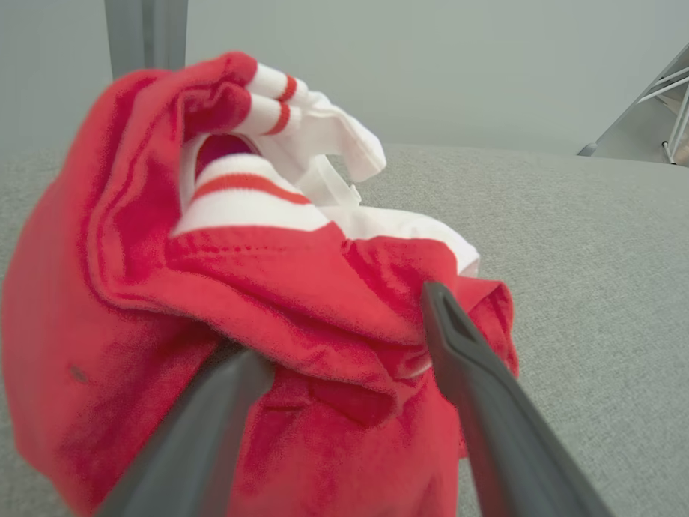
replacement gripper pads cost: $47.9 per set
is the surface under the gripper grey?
yes, it's a grey surface.
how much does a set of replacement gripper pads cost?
a set of replacement gripper pads costs $47.9.
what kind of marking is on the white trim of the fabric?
the white trim has a red stripe running along it.
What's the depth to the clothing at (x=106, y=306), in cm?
approximately 7.5 centimeters
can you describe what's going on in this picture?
a crumpled red garment with white striped trim is bunched up between two dark gripper fingers. it's over a speckled grey surface, with a plain pale grey panel behind it. some thin white metal bars show at the right edge.
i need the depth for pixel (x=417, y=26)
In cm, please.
approximately 50.1 centimeters
